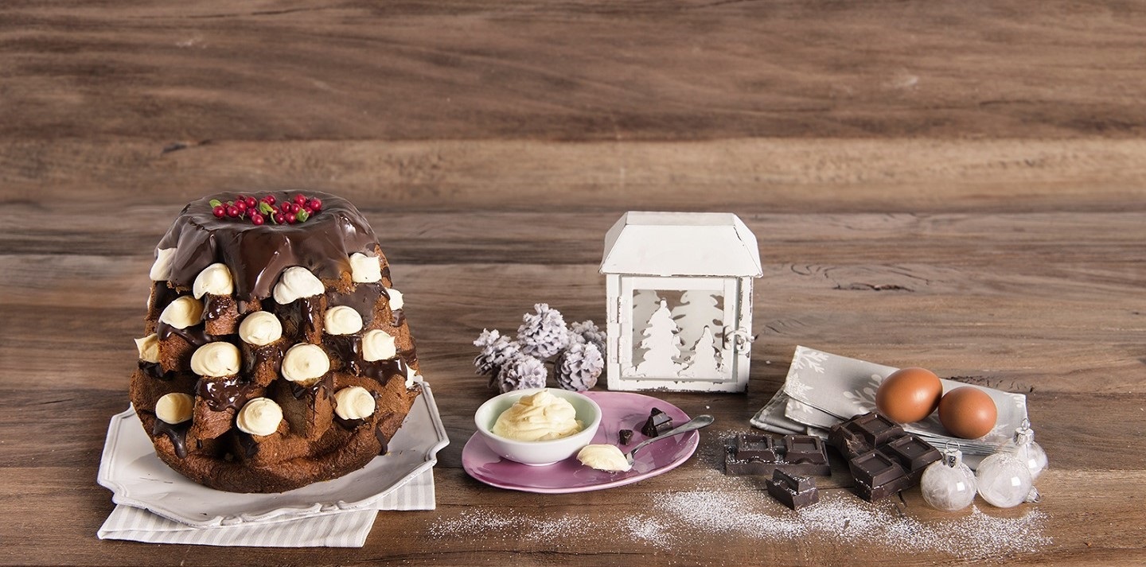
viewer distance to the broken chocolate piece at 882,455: 1.34 m.
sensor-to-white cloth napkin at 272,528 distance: 1.26 m.
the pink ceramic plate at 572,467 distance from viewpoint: 1.35 m.
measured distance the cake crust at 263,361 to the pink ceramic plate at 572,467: 0.28 m.
